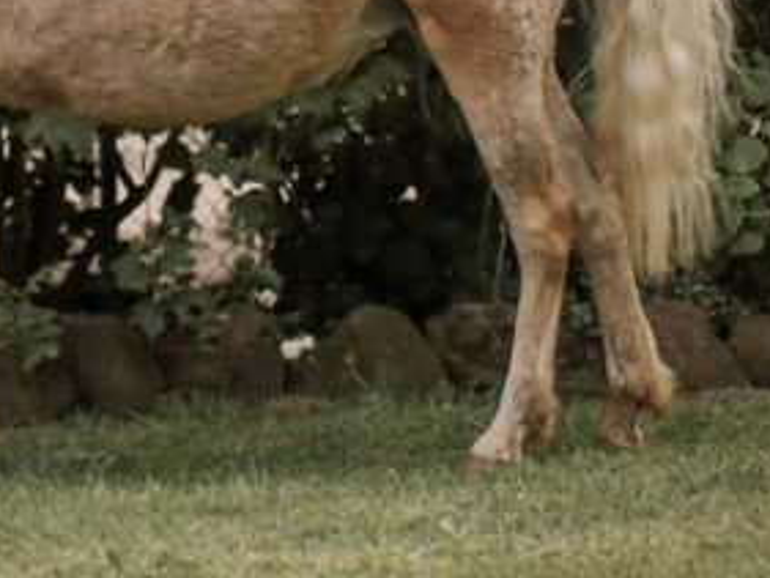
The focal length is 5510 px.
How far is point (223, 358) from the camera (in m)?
14.696
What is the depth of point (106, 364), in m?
14.557
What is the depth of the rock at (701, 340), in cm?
1479.8
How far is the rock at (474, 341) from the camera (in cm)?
1489.3
